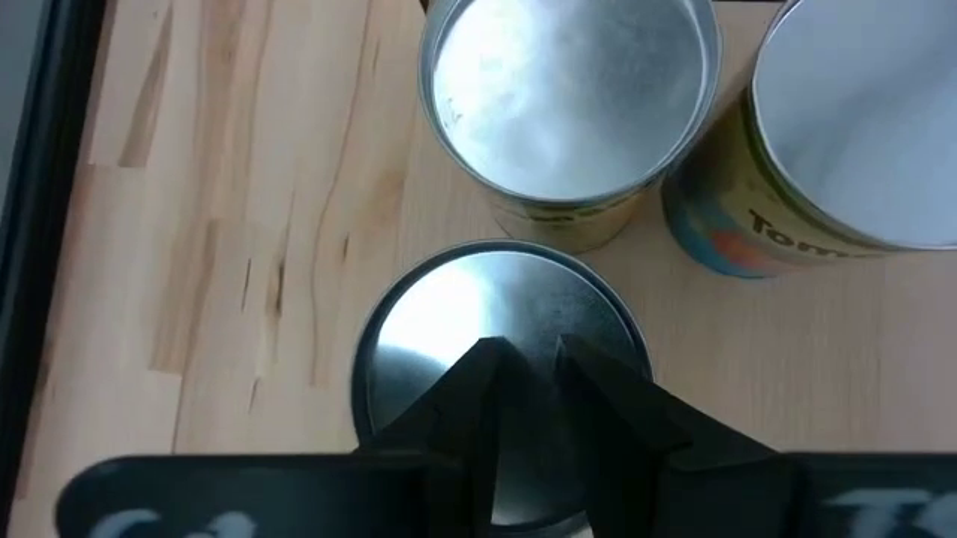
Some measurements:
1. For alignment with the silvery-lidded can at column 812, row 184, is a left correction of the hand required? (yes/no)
no
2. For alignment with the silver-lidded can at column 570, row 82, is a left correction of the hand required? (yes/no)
no
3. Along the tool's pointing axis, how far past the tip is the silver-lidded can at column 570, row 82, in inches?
1.0
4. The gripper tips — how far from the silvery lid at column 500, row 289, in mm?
17
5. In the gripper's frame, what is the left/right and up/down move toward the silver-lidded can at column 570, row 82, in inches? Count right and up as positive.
(0.4, 2.3)
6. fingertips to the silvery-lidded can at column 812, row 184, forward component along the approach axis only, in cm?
0.6
